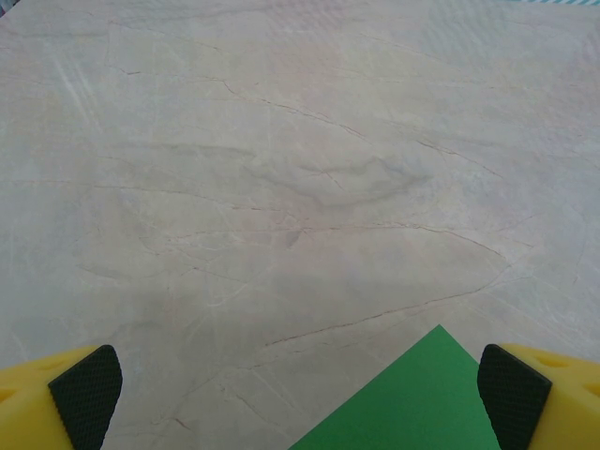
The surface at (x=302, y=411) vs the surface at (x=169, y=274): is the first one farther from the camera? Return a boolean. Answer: false
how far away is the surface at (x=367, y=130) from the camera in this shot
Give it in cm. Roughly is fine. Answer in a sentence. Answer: The distance from the camera to the surface at (x=367, y=130) comes out to 22 cm.
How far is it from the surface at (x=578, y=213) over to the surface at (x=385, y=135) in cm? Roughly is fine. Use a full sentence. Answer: The surface at (x=385, y=135) lies at a distance from the surface at (x=578, y=213) of about 11 cm.
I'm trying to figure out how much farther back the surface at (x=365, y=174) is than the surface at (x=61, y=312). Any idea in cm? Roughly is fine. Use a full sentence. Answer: Compared with the surface at (x=61, y=312), the surface at (x=365, y=174) is farther from the lens by 5 cm.
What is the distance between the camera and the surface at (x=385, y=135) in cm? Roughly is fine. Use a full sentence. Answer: Measured from the camera, the surface at (x=385, y=135) is 22 cm away.
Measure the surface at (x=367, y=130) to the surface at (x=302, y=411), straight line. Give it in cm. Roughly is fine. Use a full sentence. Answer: The surface at (x=367, y=130) and the surface at (x=302, y=411) sit about 16 cm from each other.
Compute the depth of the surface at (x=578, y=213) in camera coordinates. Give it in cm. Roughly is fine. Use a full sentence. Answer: From the lens, the surface at (x=578, y=213) is about 19 cm away.
